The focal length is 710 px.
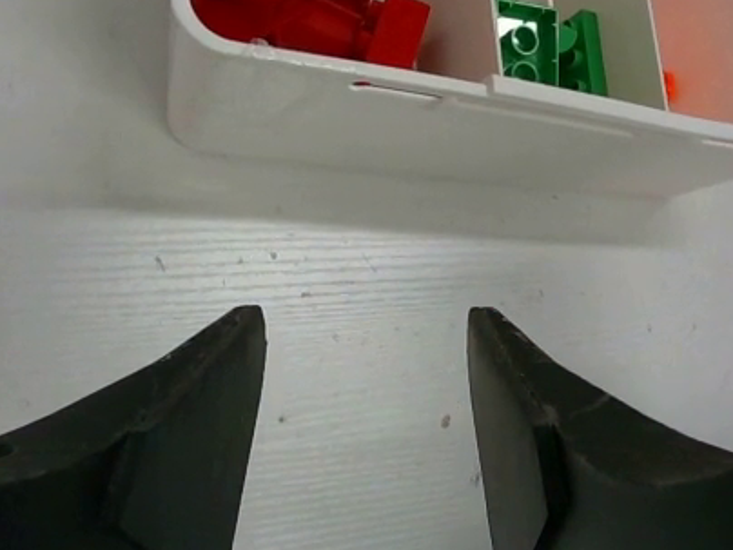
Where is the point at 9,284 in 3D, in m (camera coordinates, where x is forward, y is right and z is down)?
(0.241, -0.118, 0.003)

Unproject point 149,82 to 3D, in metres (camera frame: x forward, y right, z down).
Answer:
(0.274, -0.083, -0.074)

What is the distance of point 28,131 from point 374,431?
168 millimetres

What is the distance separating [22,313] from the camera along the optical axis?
24.0 centimetres

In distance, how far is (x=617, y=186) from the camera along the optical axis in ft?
1.126

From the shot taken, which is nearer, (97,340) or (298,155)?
(97,340)

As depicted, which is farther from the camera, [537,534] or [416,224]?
[416,224]

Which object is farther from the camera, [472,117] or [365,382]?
[365,382]

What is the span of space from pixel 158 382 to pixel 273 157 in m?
0.188

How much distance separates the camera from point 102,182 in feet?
0.850

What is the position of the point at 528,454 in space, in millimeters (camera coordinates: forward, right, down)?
(88, 20, 22)

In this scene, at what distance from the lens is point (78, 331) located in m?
0.246

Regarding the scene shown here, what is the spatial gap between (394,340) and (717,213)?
0.222 metres

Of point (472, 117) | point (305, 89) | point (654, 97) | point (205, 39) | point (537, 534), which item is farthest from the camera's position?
point (654, 97)

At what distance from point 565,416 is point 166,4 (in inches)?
10.08

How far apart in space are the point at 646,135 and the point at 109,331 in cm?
20.9

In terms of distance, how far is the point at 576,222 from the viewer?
0.347 metres

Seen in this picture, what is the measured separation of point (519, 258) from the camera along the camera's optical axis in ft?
1.076

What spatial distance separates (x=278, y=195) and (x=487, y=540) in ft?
0.536

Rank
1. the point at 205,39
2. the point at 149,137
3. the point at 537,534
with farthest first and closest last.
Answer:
1. the point at 149,137
2. the point at 205,39
3. the point at 537,534

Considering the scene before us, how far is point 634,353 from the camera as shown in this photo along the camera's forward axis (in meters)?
0.344

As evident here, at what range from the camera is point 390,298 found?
29.7cm

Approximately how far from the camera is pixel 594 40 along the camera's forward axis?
1.071 feet
